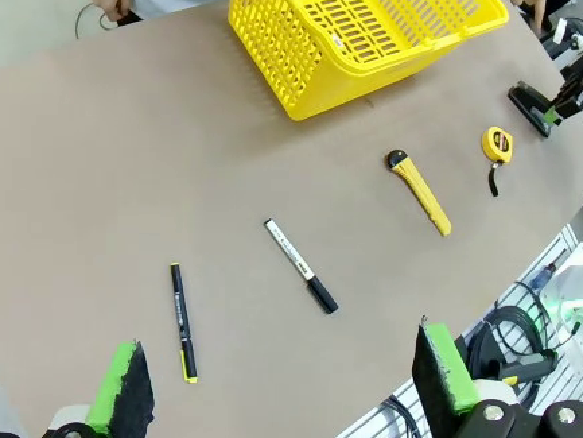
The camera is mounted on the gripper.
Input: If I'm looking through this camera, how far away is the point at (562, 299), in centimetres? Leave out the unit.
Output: 93.5
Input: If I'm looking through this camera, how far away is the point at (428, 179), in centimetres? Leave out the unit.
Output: 71.3
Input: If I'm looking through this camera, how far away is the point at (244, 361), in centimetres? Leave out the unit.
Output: 53.6
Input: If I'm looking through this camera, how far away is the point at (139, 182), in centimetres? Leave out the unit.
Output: 54.9
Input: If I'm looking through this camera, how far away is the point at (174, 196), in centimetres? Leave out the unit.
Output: 56.0
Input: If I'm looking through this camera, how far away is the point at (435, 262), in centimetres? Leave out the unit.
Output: 67.5
